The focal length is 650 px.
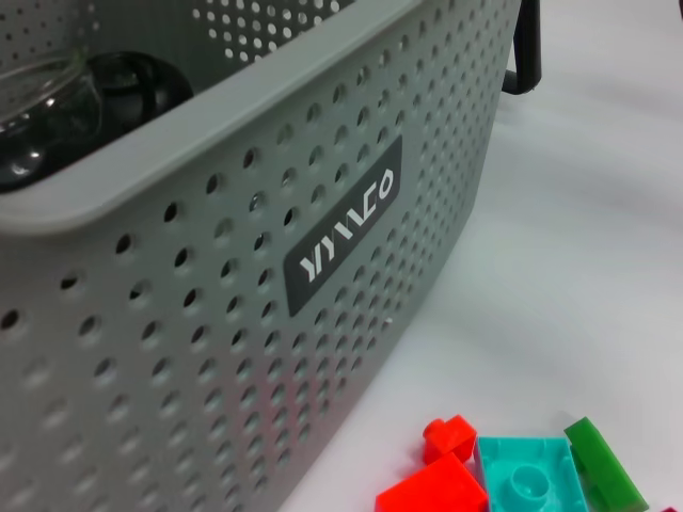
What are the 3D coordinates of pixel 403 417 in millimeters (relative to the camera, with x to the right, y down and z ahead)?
(26, 59, 245)

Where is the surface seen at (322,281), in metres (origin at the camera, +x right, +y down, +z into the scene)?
(-0.003, 0.005, 0.169)

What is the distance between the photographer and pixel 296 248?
15.1cm

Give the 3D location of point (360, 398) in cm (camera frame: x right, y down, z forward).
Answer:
(1.0, 5.3, 25.0)

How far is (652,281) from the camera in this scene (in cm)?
30.0

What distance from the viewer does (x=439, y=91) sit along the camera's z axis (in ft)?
0.642

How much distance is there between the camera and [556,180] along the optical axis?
14.16 inches

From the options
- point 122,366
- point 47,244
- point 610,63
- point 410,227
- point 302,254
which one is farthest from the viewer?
point 610,63

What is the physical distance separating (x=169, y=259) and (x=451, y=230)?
0.186m

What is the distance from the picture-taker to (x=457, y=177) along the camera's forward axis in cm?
25.5

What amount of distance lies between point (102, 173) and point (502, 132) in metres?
0.341

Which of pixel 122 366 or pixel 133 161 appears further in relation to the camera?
pixel 122 366

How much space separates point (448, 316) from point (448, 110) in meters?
0.102

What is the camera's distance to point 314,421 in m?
0.202

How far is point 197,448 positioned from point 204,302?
0.039m

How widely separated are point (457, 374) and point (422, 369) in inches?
0.55

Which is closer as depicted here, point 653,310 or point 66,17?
point 653,310

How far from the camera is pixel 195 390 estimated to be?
138mm

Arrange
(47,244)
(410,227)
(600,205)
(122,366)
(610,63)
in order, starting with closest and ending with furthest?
1. (47,244)
2. (122,366)
3. (410,227)
4. (600,205)
5. (610,63)

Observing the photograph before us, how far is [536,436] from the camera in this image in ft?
0.784

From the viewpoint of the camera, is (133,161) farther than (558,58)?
No

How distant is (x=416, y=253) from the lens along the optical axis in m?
0.234

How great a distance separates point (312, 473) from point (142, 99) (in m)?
0.206
